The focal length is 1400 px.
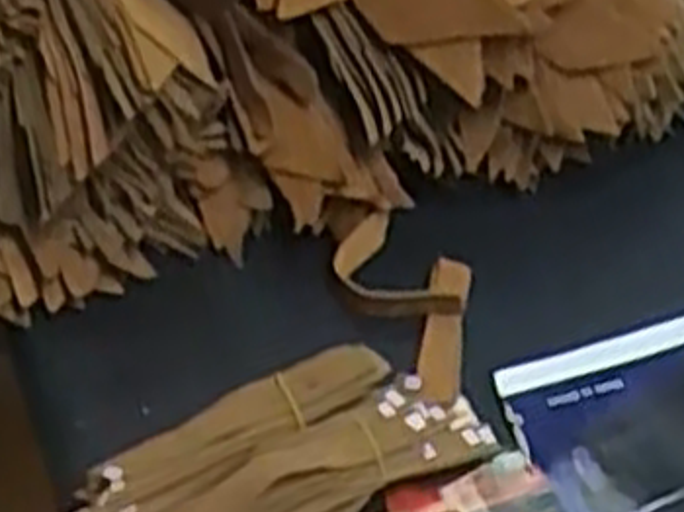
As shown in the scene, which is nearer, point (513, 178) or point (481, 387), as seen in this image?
point (481, 387)

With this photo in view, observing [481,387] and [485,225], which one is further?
[485,225]

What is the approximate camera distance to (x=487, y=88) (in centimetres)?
68.9

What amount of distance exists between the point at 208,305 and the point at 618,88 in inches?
9.10

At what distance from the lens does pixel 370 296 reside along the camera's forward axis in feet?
2.256

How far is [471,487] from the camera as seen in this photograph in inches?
23.42

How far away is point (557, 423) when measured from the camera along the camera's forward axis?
621 millimetres

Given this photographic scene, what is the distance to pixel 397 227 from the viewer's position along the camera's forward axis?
70.6 cm

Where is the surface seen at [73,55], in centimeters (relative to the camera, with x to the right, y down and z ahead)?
(-13.2, -9.8, 70.3)

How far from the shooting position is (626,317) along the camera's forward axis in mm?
659

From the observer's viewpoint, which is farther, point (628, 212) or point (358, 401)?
point (628, 212)

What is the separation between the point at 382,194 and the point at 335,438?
157mm

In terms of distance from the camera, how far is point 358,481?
581 mm

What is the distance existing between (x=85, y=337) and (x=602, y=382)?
256mm

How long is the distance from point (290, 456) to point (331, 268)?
147 mm

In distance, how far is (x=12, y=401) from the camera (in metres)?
1.470

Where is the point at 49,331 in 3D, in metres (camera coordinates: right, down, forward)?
(-0.145, 0.038, 0.702)

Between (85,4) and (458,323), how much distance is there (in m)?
0.236

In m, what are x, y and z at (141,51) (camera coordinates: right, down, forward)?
(-0.095, -0.097, 0.680)

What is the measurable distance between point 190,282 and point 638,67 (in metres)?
0.248

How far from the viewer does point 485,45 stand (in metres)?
0.673
